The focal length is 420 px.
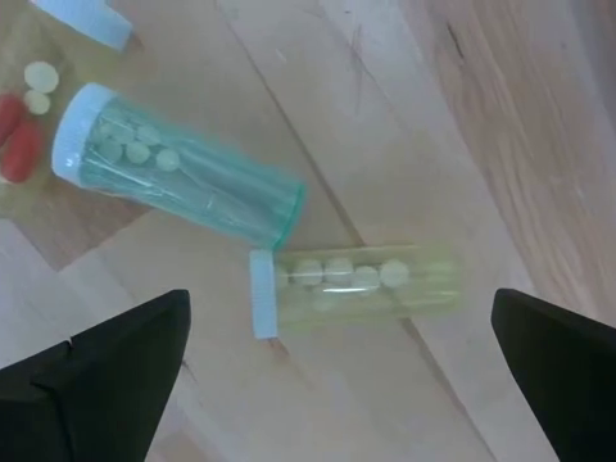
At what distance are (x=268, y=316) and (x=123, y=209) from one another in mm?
57

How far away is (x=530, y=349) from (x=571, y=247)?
0.243 feet

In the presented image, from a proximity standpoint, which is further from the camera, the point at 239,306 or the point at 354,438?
the point at 354,438

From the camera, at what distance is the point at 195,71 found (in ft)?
0.392

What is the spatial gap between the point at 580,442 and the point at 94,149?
12.1 cm

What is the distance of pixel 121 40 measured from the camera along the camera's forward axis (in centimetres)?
10.5

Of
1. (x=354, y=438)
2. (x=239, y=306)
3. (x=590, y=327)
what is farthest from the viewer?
(x=354, y=438)

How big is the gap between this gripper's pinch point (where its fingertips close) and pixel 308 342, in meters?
0.046

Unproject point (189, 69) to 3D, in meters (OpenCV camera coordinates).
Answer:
(-0.034, -0.046, 0.119)

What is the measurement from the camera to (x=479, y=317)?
0.152 meters

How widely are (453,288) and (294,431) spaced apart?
0.082 meters

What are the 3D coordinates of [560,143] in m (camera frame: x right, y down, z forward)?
(0.081, -0.028, 0.135)

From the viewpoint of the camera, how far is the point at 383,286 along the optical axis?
0.145 meters

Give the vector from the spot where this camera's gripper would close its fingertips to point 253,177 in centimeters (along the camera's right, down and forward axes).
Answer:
(-2.4, -3.4, 0.6)

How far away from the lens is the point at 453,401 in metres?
0.163

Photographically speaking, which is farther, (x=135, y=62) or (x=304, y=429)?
(x=304, y=429)

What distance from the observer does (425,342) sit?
6.04 inches

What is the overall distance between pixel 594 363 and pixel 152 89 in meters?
0.125

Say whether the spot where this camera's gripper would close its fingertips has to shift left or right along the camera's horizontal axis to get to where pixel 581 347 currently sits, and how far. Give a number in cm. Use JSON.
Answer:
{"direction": "right", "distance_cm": 4.1}

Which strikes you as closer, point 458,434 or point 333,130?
point 333,130

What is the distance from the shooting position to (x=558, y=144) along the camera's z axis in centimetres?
13.5

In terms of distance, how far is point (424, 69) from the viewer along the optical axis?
0.125 metres

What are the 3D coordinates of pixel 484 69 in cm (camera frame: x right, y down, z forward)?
(5.3, -4.9, 12.6)

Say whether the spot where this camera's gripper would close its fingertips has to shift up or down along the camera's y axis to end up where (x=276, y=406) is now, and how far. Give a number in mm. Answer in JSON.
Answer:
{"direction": "down", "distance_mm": 47}

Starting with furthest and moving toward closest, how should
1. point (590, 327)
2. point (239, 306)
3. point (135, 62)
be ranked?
point (239, 306) → point (135, 62) → point (590, 327)

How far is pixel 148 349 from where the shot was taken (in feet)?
0.272

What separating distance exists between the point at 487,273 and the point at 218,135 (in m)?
0.102
